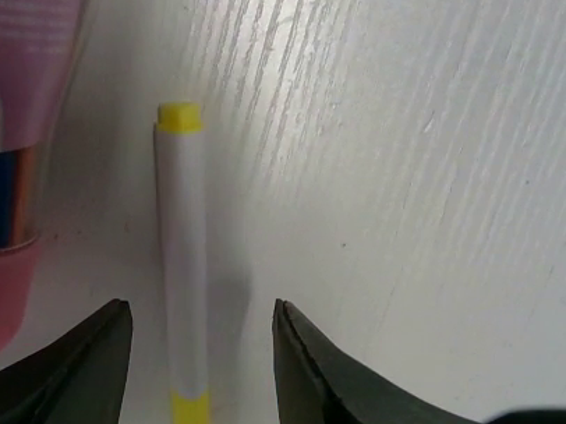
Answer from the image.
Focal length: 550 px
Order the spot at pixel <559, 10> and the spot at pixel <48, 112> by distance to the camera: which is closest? the spot at pixel <48, 112>
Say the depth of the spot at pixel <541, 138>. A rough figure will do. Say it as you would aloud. eighteen centimetres
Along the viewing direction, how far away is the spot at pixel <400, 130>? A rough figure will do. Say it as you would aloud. seventeen centimetres
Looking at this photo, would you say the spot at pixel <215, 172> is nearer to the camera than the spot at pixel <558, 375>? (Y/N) Y
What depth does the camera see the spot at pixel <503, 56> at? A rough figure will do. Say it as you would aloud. seventeen centimetres
